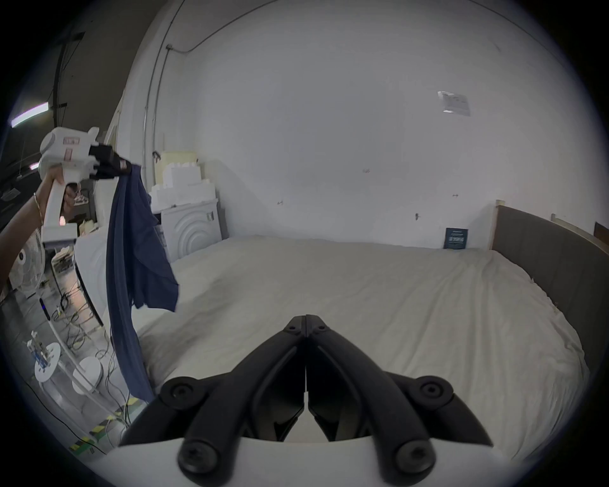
**Which would the camera see as farther away: point (x=369, y=178) or point (x=216, y=284)?**
point (x=369, y=178)

**distance camera point (x=330, y=314)
Give it in centimeters. Digits only.**
50.4

**Could you estimate how far point (x=402, y=364) is from the camera in centimeters? Digits only.**
30.3

**Work out how far point (x=333, y=218) is from the camera's viewpoint. Give it in centimeters. Digits only.**
123.7

**Report the depth value at point (x=426, y=119). Give it in centimeters. Digits only.**
77.8

**Checking: how far is point (x=349, y=264) from my camera right now in centimeters? Digits only.**
82.1

